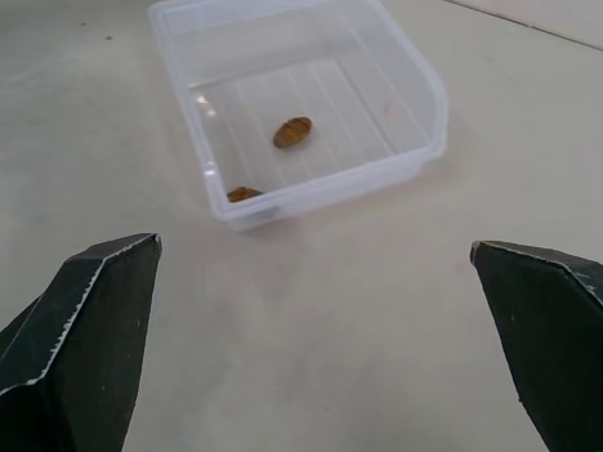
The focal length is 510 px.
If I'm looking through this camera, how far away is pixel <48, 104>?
247 millimetres
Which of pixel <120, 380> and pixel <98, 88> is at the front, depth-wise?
pixel <120, 380>
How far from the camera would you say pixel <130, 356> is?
83 millimetres
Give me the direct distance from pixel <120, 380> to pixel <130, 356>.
6 millimetres
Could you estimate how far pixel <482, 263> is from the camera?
101 millimetres
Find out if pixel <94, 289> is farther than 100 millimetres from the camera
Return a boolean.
false
